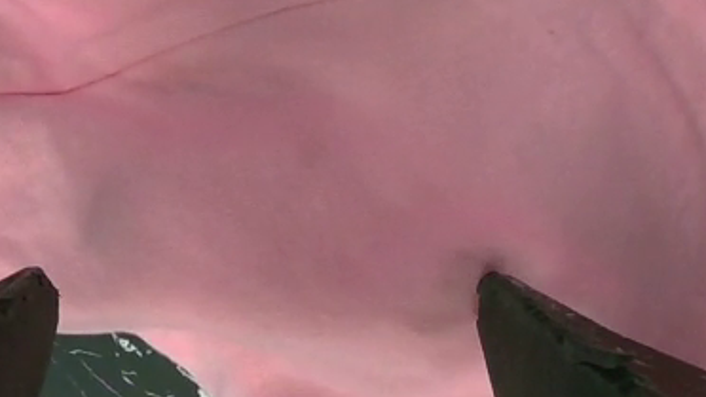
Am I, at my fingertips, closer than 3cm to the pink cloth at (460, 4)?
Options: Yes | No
No
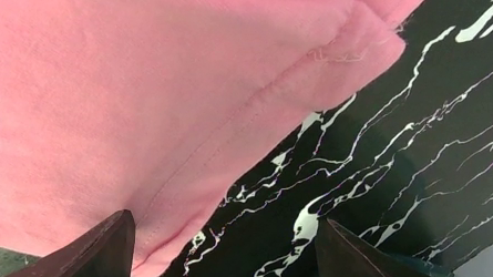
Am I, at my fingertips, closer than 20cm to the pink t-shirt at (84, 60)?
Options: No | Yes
Yes
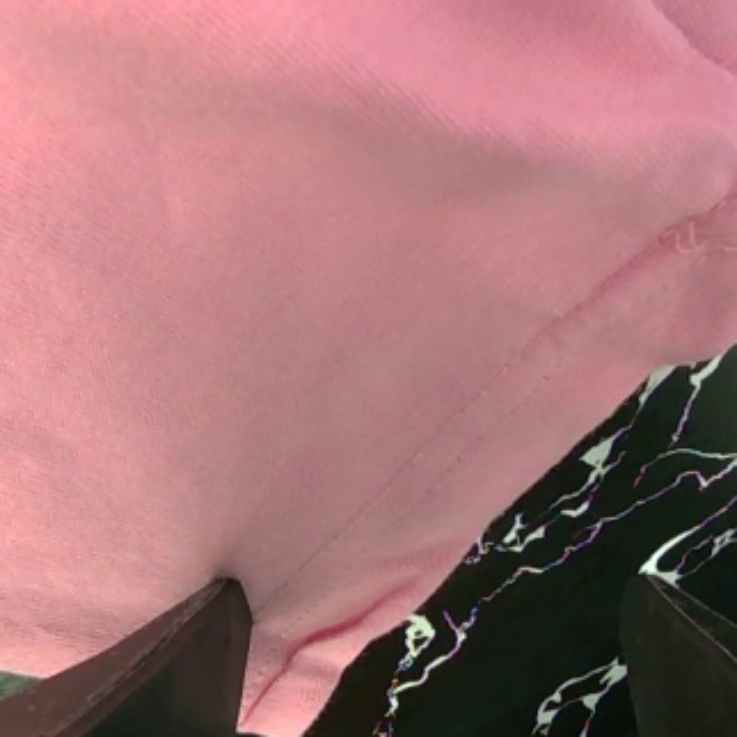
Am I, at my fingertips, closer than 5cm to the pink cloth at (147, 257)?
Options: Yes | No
No
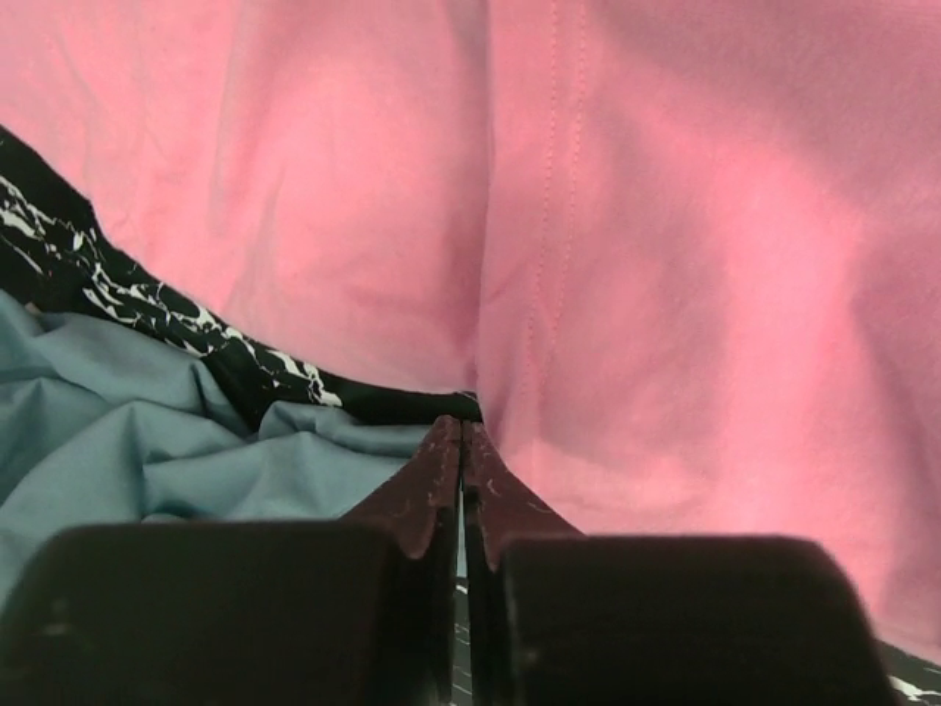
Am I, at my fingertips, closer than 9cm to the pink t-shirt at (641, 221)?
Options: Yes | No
Yes
